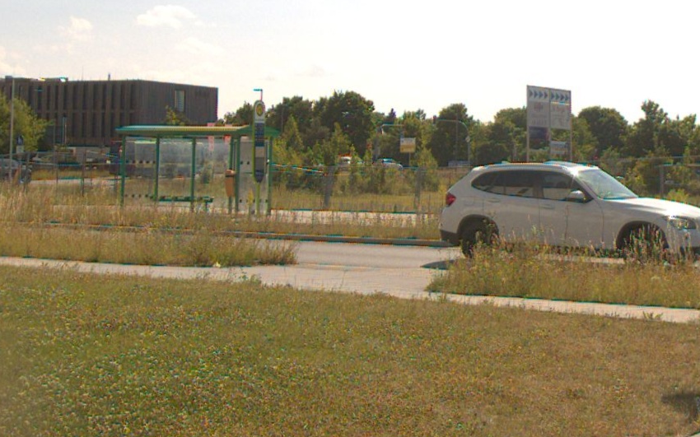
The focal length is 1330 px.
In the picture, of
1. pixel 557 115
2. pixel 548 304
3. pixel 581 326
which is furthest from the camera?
pixel 557 115

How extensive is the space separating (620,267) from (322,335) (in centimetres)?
641

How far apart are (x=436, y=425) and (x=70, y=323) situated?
3.97m

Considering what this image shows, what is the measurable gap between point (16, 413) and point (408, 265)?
14175 mm

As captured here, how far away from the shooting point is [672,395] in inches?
316

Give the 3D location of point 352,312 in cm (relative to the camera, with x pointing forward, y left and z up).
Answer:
(1105, -3, -74)

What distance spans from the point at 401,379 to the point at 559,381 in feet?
3.29

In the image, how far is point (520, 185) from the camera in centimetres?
2124

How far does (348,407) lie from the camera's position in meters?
7.20

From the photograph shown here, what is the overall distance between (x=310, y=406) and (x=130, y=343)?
217 centimetres

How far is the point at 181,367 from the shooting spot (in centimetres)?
832

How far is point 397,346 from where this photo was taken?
9325 mm

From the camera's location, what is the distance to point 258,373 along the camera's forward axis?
8.03 meters

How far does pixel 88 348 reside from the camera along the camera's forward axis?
351 inches

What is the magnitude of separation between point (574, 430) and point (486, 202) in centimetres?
1420

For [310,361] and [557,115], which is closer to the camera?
[310,361]

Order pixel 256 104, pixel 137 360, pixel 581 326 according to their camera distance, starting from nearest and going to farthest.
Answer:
pixel 137 360 < pixel 581 326 < pixel 256 104

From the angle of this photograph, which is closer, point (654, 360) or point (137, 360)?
point (137, 360)

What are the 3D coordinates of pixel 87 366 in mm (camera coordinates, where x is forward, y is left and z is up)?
(8114, 1568, -841)

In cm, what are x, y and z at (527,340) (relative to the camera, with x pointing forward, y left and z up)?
(975, -130, -85)

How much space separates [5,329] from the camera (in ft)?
31.5

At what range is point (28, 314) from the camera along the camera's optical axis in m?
10.3

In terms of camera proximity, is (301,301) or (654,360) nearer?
(654,360)
